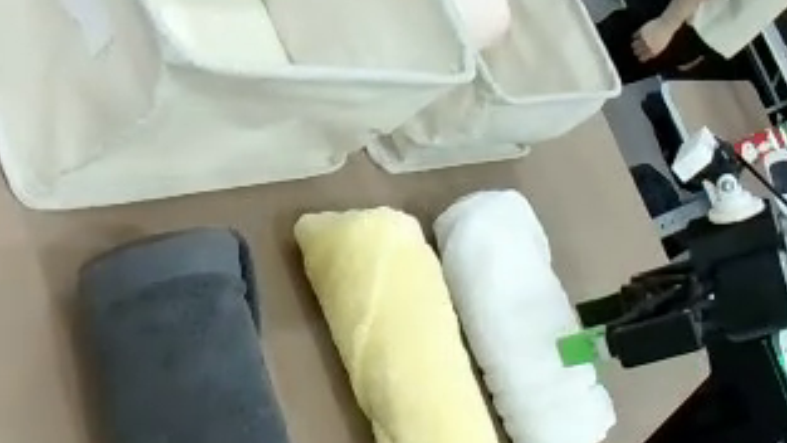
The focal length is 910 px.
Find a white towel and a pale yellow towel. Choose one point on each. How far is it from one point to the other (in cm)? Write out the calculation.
White towel: pixel (511, 303), depth ~ 66.4 cm
Pale yellow towel: pixel (373, 265), depth ~ 54.7 cm
Offset in the image plane ~ 10.2 cm
Depth offset = 66.4 - 54.7 = 11.7 cm
Distance = sqrt(offset in the image plane**2 + depth offset**2) = sqrt(10.2**2 + 11.7**2) = 15.5 cm
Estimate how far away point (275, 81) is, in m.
0.419
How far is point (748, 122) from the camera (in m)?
2.397
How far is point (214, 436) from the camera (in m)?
0.392
